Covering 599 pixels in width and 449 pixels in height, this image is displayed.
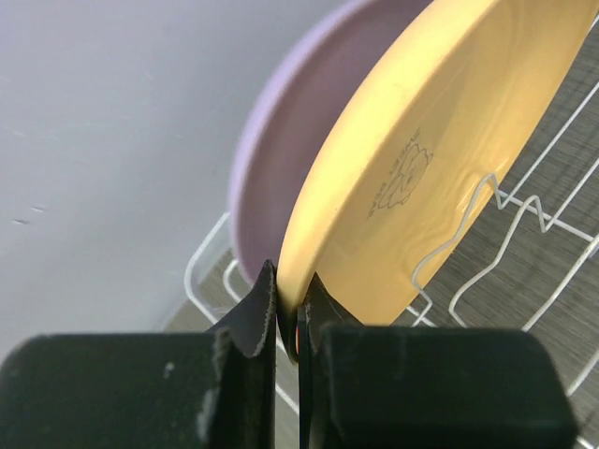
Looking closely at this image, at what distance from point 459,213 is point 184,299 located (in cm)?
28.2

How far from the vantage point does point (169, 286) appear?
38.4 cm

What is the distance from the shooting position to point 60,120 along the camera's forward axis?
0.23 meters

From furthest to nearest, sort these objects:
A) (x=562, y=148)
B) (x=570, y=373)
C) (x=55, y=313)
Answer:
(x=55, y=313) → (x=562, y=148) → (x=570, y=373)

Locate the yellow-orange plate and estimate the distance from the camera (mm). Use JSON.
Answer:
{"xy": [421, 168], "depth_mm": 170}

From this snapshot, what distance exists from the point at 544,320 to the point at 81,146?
335 mm

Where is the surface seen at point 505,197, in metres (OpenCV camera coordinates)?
(0.155, -0.022, 0.276)

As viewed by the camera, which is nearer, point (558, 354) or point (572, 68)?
point (558, 354)

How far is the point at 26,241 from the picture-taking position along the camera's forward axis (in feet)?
0.84

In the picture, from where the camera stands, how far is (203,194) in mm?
343

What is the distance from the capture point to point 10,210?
0.779 feet

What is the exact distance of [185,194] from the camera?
1.080ft

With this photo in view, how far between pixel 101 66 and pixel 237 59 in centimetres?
9.9

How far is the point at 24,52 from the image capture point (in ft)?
0.64

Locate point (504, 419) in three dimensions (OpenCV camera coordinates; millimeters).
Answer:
(17, 16, 30)

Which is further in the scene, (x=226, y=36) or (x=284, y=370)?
(x=284, y=370)

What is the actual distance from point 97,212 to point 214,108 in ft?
0.40

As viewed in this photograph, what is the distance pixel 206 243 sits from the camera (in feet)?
1.23
